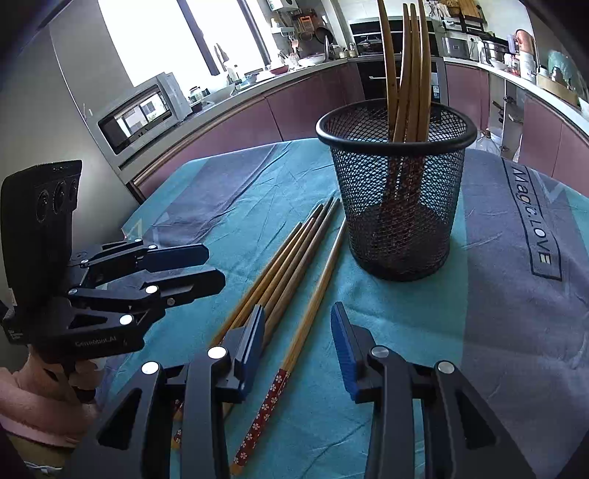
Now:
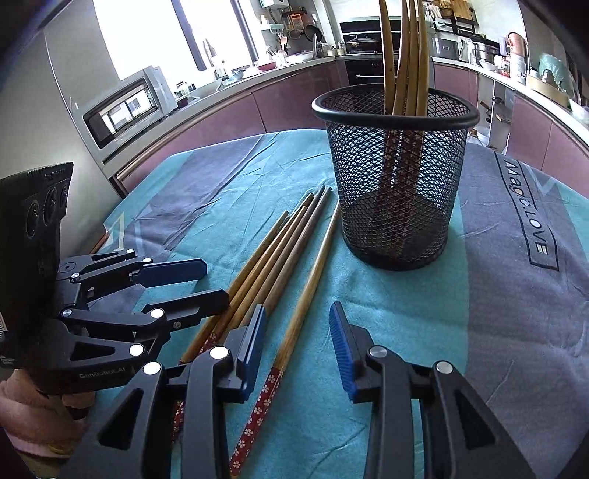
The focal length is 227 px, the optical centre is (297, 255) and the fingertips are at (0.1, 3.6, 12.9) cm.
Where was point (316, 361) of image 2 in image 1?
[320, 365]
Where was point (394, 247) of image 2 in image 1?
[395, 260]
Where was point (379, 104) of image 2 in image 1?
[382, 120]
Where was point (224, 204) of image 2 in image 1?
[239, 213]
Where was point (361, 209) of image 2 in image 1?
[365, 223]
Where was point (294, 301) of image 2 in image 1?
[302, 308]
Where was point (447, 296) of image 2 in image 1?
[447, 307]
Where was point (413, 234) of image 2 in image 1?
[415, 247]
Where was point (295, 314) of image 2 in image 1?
[302, 321]
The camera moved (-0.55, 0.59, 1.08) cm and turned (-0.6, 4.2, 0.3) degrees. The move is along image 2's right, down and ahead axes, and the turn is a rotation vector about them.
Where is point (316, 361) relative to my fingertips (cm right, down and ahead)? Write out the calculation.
In image 1: (320, 365)
Lens distortion: small
With the camera's turn undone = (320, 365) rotated by (0.6, -4.2, -0.3) degrees = (304, 361)
Parallax in x = 304 − 316 = -12 px
Pixels from centre = 304 − 297 = 7 px
Depth = (focal length × move right − pixels from centre × move ahead) ÷ parallax = (227 × (-0.55) − 7 × 1.08) ÷ (-12) = (-124.85 − 7.56) ÷ (-12) = -132.41 ÷ (-12) = 11.0 cm
Right of the camera ≈ 1.0 cm
Down from the camera ≈ 5.5 cm
From the fingertips = (right, down, depth) − fingertips = (1.0, 5.5, 11.0) − (0.1, 3.6, 12.9) = (0.9, 1.9, -1.9) cm
Between the fingers? maybe
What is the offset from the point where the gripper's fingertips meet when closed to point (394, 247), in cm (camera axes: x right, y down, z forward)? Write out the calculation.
In image 1: (395, 260)
Lens distortion: small
With the camera's turn undone = (395, 260) rotated by (0.6, -4.2, -0.3) degrees = (376, 257)
Parallax in x = 376 − 394 = -18 px
Pixels from centre = 376 − 297 = 79 px
Depth = (focal length × move right − pixels from centre × move ahead) ÷ parallax = (227 × (-0.55) − 79 × 1.08) ÷ (-18) = (-124.85 − 85.32) ÷ (-18) = -210.17 ÷ (-18) = 11.7 cm
Right of the camera ≈ 5.3 cm
Down from the camera ≈ -0.4 cm
From the fingertips = (right, down, depth) − fingertips = (5.3, -0.4, 11.7) − (0.1, 3.6, 12.9) = (5.2, -4.0, -1.2) cm
Between the fingers? no
